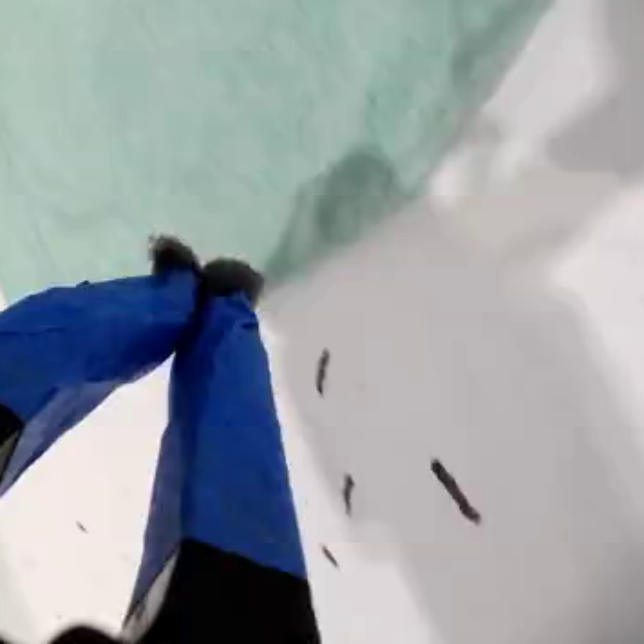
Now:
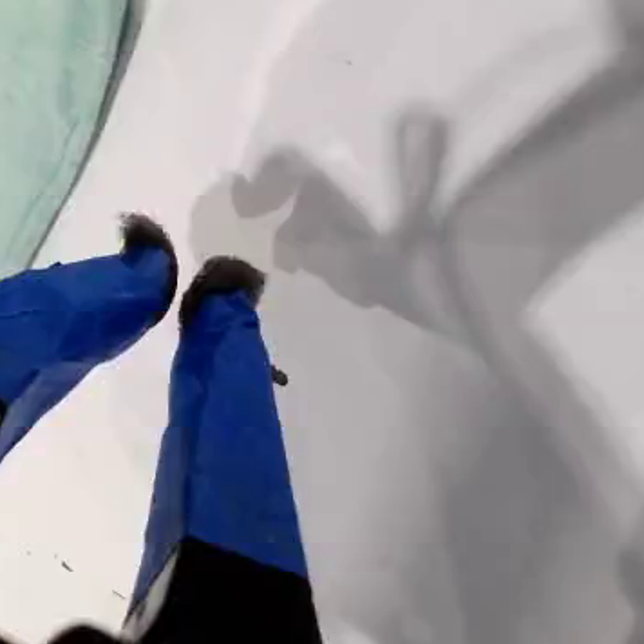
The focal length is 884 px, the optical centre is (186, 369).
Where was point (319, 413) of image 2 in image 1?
[546, 575]
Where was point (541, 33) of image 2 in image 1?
out of view
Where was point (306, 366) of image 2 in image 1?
[550, 535]
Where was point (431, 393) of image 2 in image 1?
out of view
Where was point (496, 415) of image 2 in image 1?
out of view
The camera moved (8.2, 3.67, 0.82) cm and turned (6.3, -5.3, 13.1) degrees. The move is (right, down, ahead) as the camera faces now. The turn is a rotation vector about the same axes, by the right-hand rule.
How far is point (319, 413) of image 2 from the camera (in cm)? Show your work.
Same point in image 1: (546, 575)
Lens distortion: small
With the camera's turn undone = (546, 575) rotated by (-6.3, 5.3, -13.1) degrees = (709, 587)
Disparity in x = 709 - 319 = 390 px
Pixels from centre = 709 - 186 = 523 px
Depth = (focal length * move right - pixels from centre * move ahead) / disparity = (884 * 8.2 - 523 * 0.82) / 390 = (7248.8 - 428.86) / 390 = 6819.94 / 390 = 17.5 cm
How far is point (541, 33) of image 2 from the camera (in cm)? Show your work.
Same point in image 1: out of view, so can't triangulate
Depth ≈ 12.4 cm
